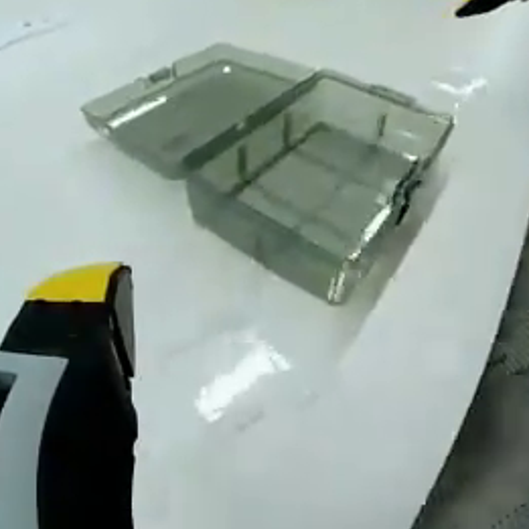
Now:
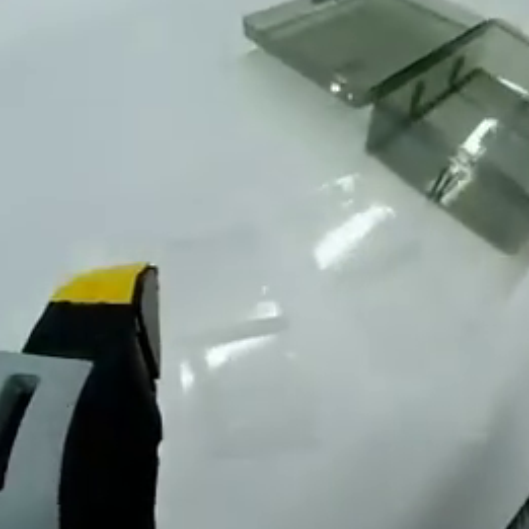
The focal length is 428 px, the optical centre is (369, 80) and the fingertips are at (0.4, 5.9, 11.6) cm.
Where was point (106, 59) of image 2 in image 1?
out of view
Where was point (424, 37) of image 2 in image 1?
[256, 101]
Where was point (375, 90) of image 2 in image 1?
[184, 163]
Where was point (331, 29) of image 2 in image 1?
[172, 106]
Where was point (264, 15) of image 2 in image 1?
[101, 101]
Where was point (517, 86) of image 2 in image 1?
[361, 133]
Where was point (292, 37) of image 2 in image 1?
[132, 120]
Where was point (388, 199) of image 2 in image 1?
[215, 269]
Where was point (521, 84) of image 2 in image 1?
[365, 131]
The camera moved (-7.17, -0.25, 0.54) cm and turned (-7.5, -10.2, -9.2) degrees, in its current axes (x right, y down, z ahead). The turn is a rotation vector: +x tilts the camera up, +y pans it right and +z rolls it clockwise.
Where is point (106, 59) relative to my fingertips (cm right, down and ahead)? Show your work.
In image 1: out of view, so can't triangulate
Depth by eye: about 27.4 cm
Right of the camera: about -19.5 cm
Down from the camera: about -1.5 cm
From the fingertips = (right, down, depth) - fingertips = (-19.5, -1.5, 27.4) - (0.4, 5.9, 11.6) = (-19.9, -7.4, 15.8) cm
Between the fingers? no
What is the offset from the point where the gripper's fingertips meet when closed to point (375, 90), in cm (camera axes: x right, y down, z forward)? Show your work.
In image 1: (184, 163)
Lens distortion: too large to triangulate
Depth by eye: about 24.6 cm
Right of the camera = (x - centre x) * depth / focal length = (375 - 369) * 24.6 / 428 = 0.3 cm
Down from the camera = (y - centre y) * depth / focal length = (90 - 80) * 24.6 / 428 = 0.6 cm
From the fingertips = (right, down, depth) - fingertips = (0.3, 0.6, 24.6) - (0.4, 5.9, 11.6) = (-0.1, -5.3, 13.0) cm
Between the fingers? no
